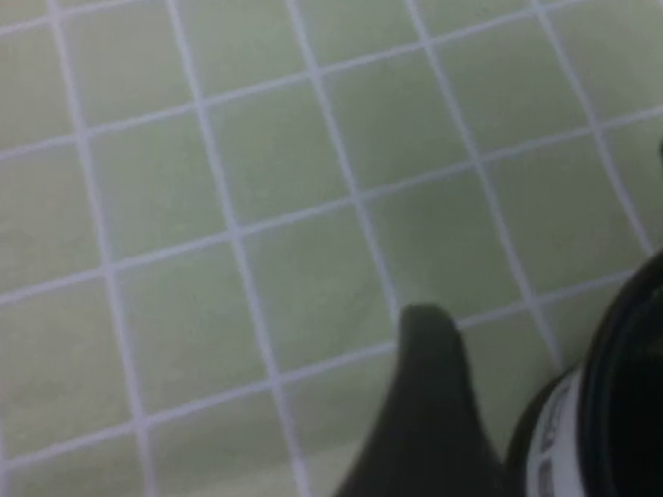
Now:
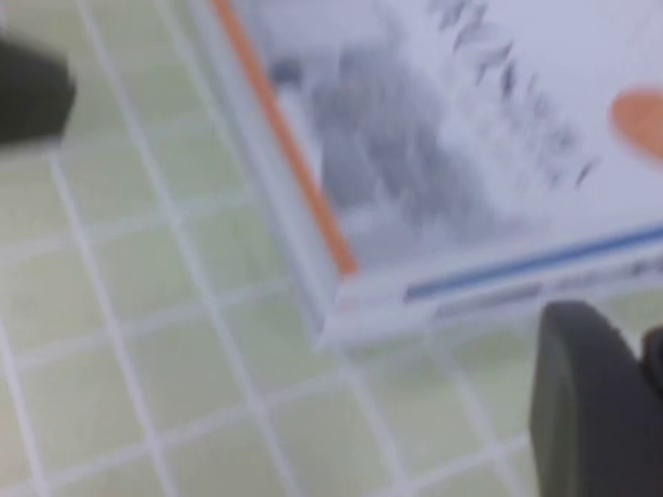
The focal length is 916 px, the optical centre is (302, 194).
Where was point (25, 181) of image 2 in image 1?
out of view
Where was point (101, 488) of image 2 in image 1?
[377, 85]
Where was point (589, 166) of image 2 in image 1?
out of view
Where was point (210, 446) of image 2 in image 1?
[490, 50]
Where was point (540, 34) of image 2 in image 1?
out of view
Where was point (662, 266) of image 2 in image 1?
out of view
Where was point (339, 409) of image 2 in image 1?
[636, 19]
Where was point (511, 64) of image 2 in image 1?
out of view
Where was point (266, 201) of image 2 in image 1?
out of view
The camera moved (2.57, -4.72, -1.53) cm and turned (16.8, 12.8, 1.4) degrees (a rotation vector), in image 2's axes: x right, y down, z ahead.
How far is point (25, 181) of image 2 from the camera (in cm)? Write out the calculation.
In image 1: out of view, so can't triangulate
Depth ≈ 39.6 cm
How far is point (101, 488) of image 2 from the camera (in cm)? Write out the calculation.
In image 1: (377, 85)
Lens distortion: small
With the camera's turn undone = (377, 85) rotated by (-16.8, -12.8, -1.4) degrees = (170, 358)
Disparity in y = 358 - 488 = -130 px
Pixels from centre = 358 - 194 = 164 px
Depth = (focal length · move down - pixels from centre · move ahead) / disparity = (916 · (-4.72) - 164 · (-1.53)) / (-130) = (-4323.52 - (-250.92)) / (-130) = -4072.6 / (-130) = 31.3 cm
